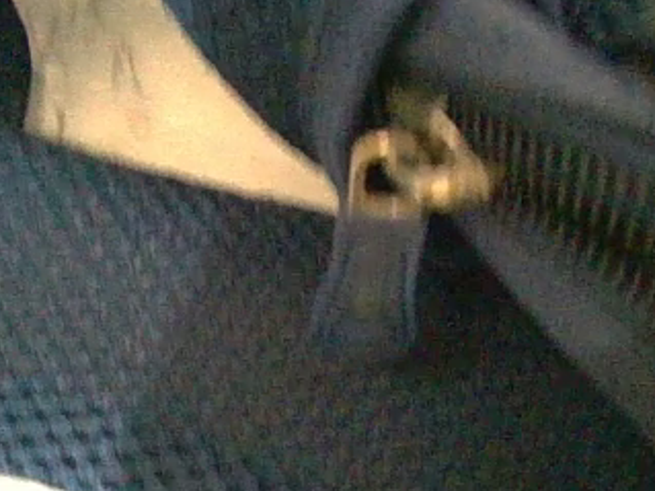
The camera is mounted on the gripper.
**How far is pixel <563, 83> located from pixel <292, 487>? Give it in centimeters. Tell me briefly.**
The segment joining pixel <563, 83> and pixel <292, 487> has a length of 6.2 centimeters.

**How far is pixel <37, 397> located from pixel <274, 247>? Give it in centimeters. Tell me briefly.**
The segment joining pixel <37, 397> and pixel <274, 247> has a length of 4.1 centimeters.

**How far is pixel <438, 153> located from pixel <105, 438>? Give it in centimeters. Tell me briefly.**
The segment joining pixel <438, 153> and pixel <105, 438> has a length of 6.1 centimeters.

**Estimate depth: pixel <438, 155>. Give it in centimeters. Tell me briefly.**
Relative to the camera, pixel <438, 155> sits at a depth of 8.1 centimeters.

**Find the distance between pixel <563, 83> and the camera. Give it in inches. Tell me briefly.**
Relative to the camera, pixel <563, 83> sits at a depth of 2.9 inches.

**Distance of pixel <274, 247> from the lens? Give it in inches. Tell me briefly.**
From where the picture was taken, pixel <274, 247> is about 5.0 inches away.

